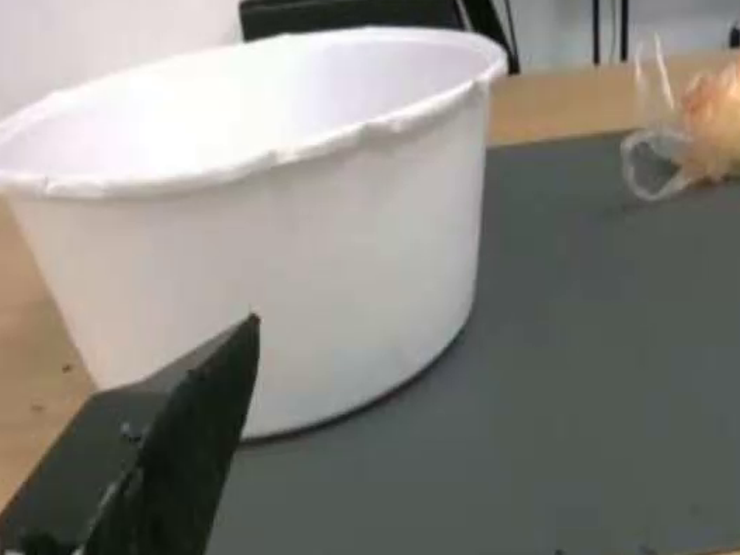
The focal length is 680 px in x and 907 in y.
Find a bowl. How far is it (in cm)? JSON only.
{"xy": [256, 219], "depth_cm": 22.6}
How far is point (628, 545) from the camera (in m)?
0.22
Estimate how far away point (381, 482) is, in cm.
25.0
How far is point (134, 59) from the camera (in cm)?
74.6
